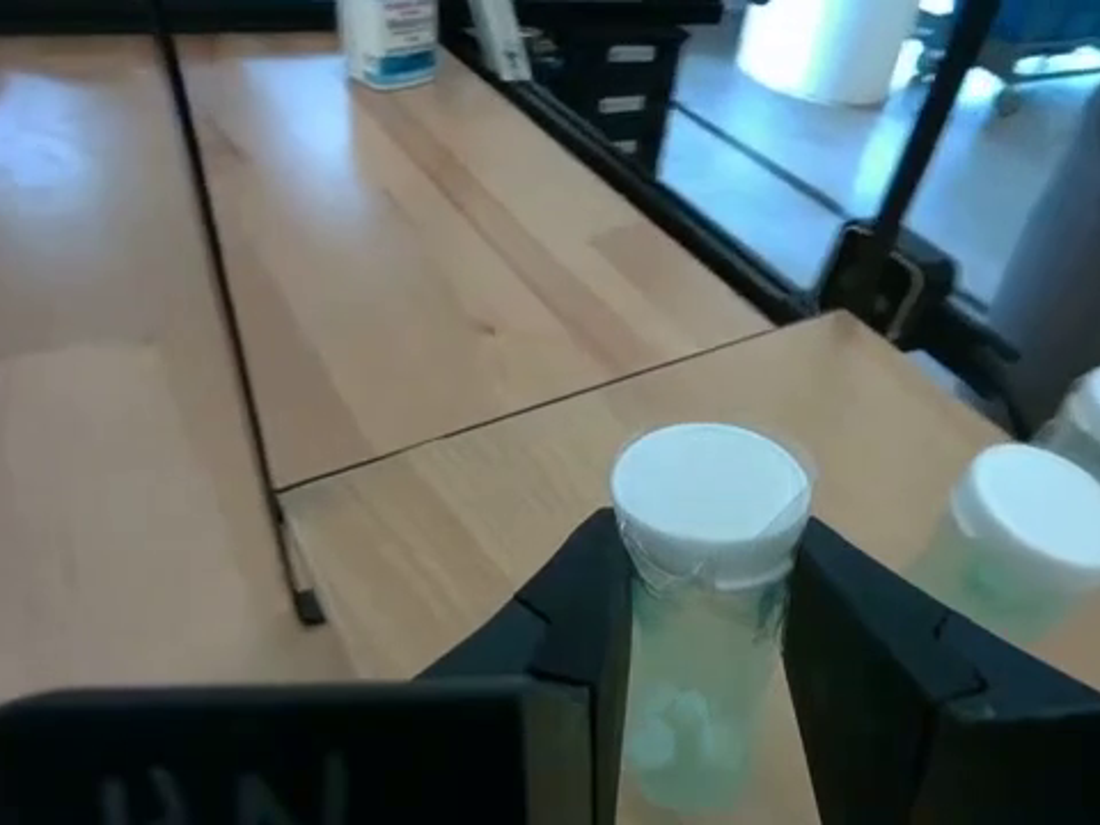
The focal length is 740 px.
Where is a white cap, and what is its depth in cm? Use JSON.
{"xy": [711, 484], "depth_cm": 9.6}
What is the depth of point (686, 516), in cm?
9.2
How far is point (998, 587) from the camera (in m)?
0.121
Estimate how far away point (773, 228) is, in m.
2.314
